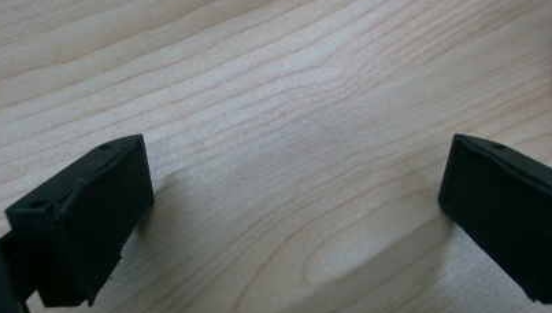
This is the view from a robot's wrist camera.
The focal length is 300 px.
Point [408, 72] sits 11 centimetres from the camera.
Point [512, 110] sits 11 centimetres from the camera.
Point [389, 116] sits 11 centimetres from the camera.
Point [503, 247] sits 7 centimetres from the camera.
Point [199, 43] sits 12 centimetres from the camera.
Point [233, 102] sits 11 centimetres from the camera.
